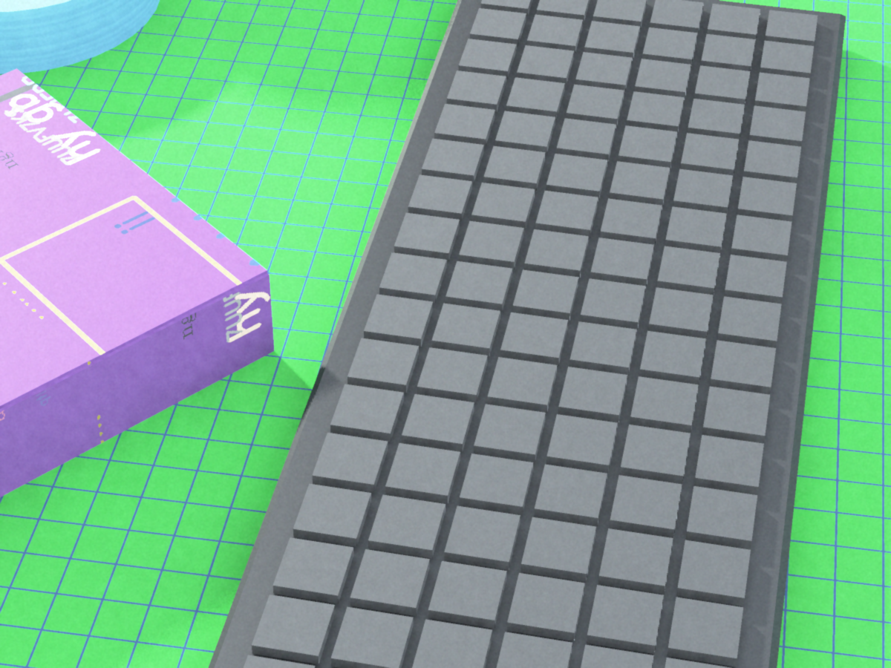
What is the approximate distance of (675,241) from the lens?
1.954ft

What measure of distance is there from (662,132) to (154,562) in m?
0.216

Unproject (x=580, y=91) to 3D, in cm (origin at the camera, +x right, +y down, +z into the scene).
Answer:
(4.3, -7.7, 65.2)

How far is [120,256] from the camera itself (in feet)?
1.870

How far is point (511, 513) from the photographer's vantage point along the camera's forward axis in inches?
20.35

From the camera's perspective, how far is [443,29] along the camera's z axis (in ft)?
2.331

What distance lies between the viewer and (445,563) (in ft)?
1.641

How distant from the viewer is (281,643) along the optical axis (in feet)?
1.578

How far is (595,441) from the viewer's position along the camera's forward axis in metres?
0.533

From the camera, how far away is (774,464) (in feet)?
1.742

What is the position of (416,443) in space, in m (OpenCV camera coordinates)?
(-0.008, 0.028, 0.535)

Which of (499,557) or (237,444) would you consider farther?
(237,444)

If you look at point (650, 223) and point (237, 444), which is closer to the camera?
point (237, 444)

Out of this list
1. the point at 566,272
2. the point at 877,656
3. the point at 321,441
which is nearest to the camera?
the point at 877,656

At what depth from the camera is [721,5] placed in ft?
2.268

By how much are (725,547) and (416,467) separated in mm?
81

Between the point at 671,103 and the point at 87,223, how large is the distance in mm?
189

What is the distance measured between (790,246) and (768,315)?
36mm

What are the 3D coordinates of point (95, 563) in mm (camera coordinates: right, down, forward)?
(-89, 58, 523)

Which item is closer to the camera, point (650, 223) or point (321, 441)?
point (321, 441)

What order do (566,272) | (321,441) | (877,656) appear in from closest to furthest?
(877,656)
(321,441)
(566,272)

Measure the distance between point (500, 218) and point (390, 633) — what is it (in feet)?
0.528

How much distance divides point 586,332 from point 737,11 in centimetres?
17.4
